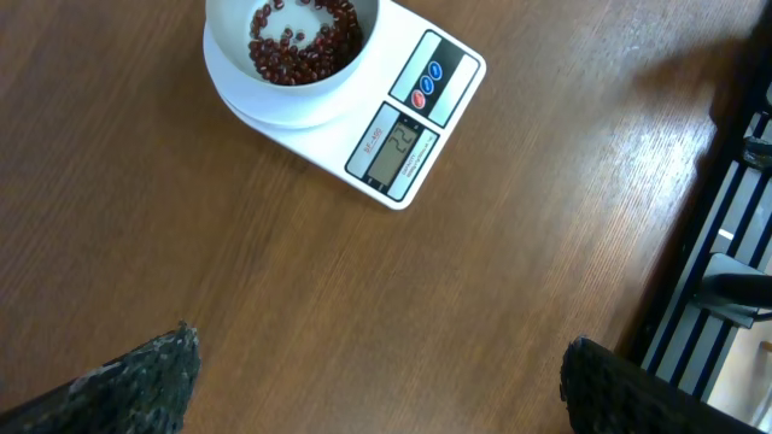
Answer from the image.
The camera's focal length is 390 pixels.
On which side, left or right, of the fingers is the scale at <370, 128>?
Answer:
left
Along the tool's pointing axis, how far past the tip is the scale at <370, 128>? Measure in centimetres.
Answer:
approx. 25.5 cm
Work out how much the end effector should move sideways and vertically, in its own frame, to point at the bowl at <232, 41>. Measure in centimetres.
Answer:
left 11.6 cm; up 6.3 cm
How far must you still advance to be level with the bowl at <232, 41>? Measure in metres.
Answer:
approx. 0.250 m
